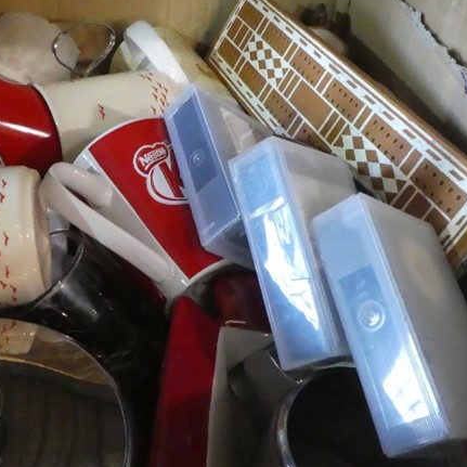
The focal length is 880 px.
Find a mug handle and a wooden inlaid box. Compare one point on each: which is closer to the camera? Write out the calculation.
Mug handle: at (93, 222), depth ≈ 46.6 cm
Wooden inlaid box: at (357, 126), depth ≈ 51.4 cm
Depths: 46.6 < 51.4
Closer to the camera: mug handle
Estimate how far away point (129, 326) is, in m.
0.483
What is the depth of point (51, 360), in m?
0.416
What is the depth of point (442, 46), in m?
0.536
